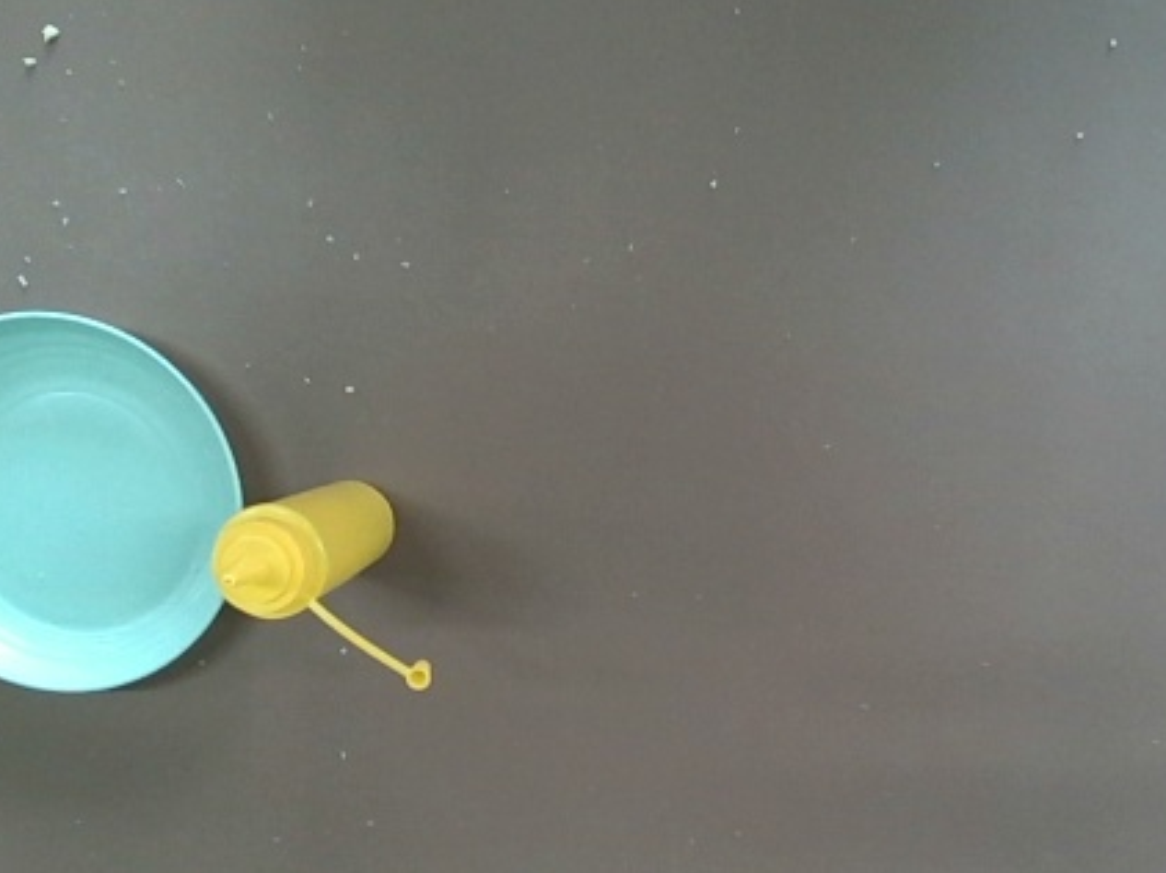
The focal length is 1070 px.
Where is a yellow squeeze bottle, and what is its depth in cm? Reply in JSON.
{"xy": [308, 551], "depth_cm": 43.3}
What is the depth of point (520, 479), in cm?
56.8
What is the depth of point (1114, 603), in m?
0.577
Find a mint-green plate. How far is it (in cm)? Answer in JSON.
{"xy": [48, 501], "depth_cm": 57.1}
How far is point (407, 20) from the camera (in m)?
0.529
